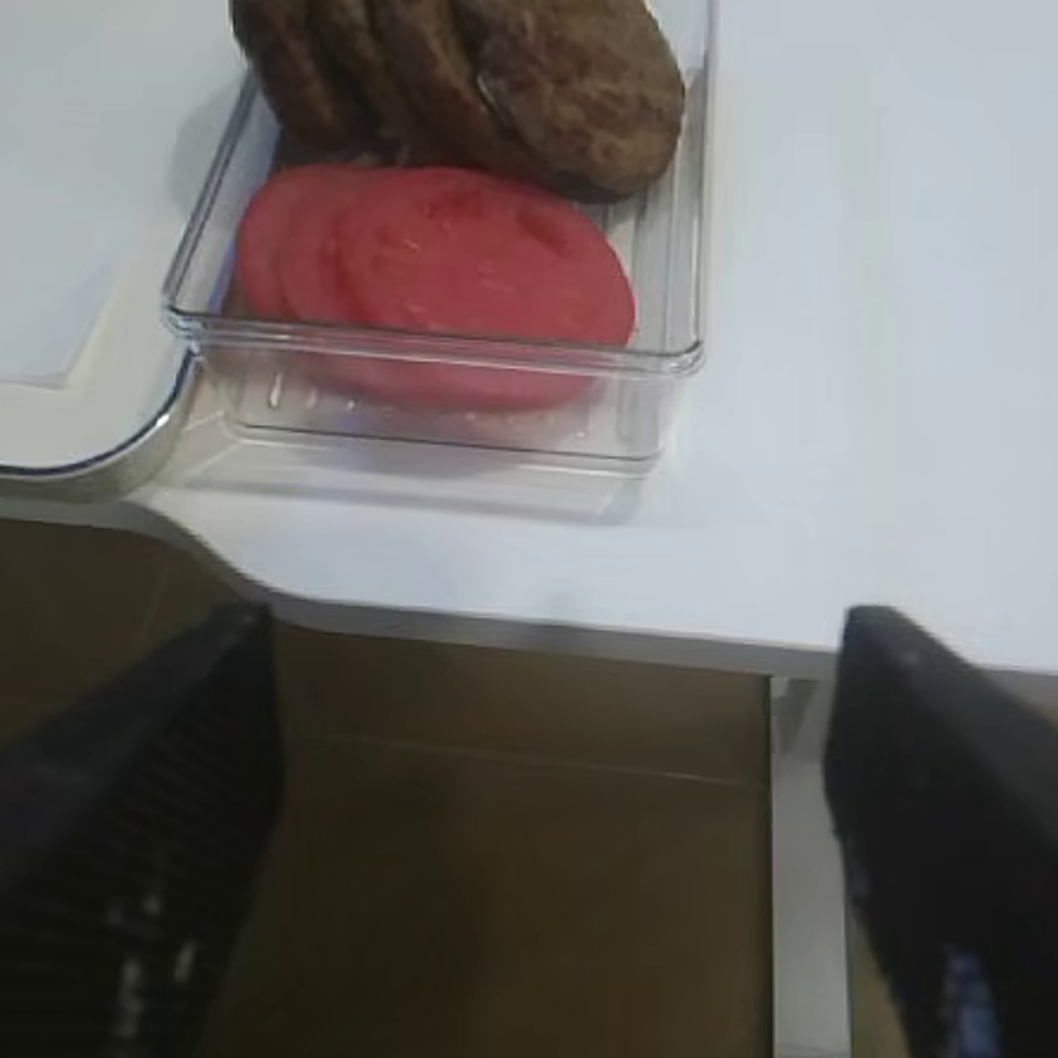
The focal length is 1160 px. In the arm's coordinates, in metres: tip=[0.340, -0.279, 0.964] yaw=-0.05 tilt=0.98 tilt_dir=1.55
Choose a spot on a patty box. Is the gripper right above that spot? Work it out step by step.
Patty box: pixel (438, 429)
Where the gripper would land: (575, 972)
Offset right in the image ≈ -0.037 m
Offset up in the image ≈ 0.135 m
Image right, in the arm's axes = (cos(yaw), sin(yaw)) = (cos(-0.05), sin(-0.05)) = (0.999, -0.050)
Image up, in the arm's axes = (-sin(yaw), cos(yaw)) = (0.050, 0.999)
Move = offset right × image right + offset up × image up = -0.037 × (0.999, -0.050) + 0.135 × (0.050, 0.999) = (-0.030, 0.137) m
Target = tip + move = (0.340, -0.279) + (-0.030, 0.137) = (0.310, -0.142) m
Length of the move = √((-0.030)² + 0.137²) = 0.140 m
Lined up (within 0.02 m)? 0.140 ≥ 0.02, so no
